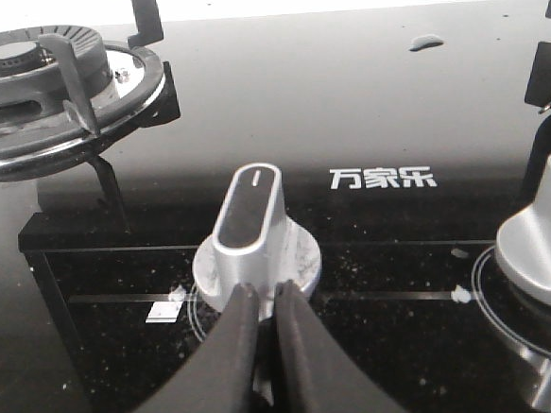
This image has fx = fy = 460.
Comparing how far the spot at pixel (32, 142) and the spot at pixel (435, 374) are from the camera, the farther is the spot at pixel (32, 142).
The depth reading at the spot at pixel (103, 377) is 14.9 cm.
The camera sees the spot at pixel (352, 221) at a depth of 19.8 cm.
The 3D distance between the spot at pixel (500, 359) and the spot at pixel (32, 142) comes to 25.6 cm.
